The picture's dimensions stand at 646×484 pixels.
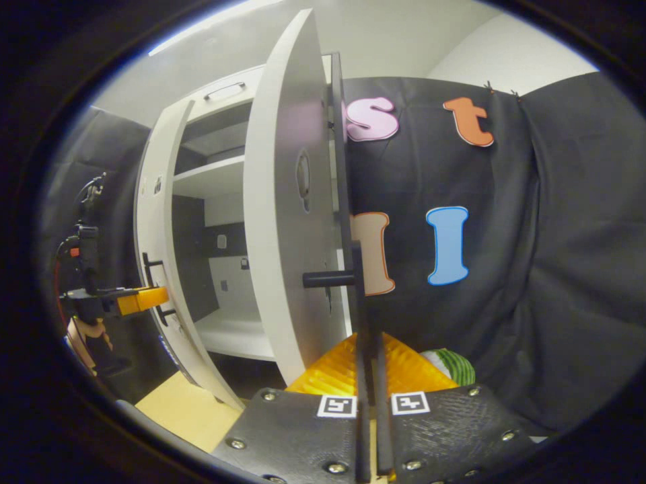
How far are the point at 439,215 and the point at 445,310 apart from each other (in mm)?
402

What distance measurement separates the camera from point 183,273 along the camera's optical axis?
1.800 ft

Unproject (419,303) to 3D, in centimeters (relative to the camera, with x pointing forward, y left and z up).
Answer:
(67.3, -33.3, -24.9)

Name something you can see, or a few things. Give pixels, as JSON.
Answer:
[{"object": "wooden floor", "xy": [182, 410]}]

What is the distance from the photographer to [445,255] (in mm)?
644

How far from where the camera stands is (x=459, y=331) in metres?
0.66

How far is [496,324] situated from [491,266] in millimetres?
329

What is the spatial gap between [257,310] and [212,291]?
18.4 centimetres

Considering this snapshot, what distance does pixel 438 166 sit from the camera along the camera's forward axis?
0.62 metres

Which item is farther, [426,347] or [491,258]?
[426,347]

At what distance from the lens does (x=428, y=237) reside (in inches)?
25.49

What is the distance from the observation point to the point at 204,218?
677 millimetres

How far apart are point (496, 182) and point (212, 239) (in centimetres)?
105.7

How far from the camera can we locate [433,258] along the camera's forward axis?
65.1 cm

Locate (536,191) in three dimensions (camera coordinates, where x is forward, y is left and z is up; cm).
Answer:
(54.0, -86.8, 25.7)

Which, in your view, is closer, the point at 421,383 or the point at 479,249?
the point at 421,383

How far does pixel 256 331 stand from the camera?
51.0 centimetres
